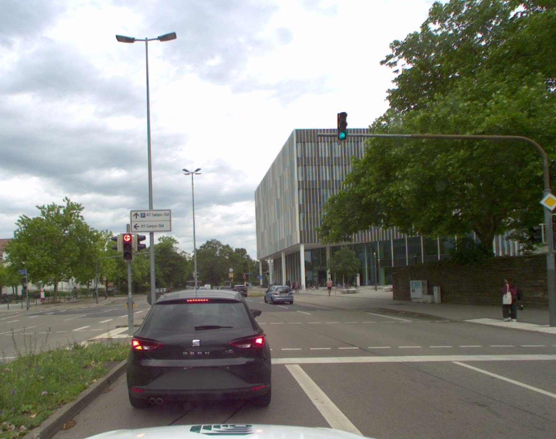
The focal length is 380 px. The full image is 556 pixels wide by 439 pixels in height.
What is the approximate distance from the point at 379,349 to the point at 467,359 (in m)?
1.65

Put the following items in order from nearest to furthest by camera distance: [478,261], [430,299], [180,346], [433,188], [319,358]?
[180,346] → [319,358] → [433,188] → [478,261] → [430,299]

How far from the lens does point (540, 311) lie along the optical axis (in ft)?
53.5

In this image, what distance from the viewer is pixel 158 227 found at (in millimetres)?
15704

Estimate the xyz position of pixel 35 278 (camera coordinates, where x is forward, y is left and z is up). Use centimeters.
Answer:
(4095, 2917, -667)

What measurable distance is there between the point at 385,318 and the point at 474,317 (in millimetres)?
3195

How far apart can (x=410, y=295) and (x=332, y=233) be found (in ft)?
24.4

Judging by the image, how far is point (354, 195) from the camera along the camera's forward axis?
72.5ft

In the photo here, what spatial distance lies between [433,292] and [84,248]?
37596 mm

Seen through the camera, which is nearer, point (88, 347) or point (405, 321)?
point (88, 347)

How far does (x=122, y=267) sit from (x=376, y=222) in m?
57.4

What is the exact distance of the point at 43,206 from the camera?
40.5 metres

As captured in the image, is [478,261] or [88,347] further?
[478,261]

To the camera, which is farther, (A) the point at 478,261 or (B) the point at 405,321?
(A) the point at 478,261

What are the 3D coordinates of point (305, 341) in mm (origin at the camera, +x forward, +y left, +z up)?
(9556, -643, -3079)

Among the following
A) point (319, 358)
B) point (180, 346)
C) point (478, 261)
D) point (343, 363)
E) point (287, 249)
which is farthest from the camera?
point (287, 249)

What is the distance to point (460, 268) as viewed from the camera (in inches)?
864

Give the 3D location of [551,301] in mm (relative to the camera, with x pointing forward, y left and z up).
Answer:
(17113, -10859, -3425)

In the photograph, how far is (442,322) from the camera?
48.9ft

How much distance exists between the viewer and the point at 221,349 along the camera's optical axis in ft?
12.5

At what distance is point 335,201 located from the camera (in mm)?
22442

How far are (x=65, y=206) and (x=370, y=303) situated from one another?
39.4 m

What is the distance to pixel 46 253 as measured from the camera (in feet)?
129
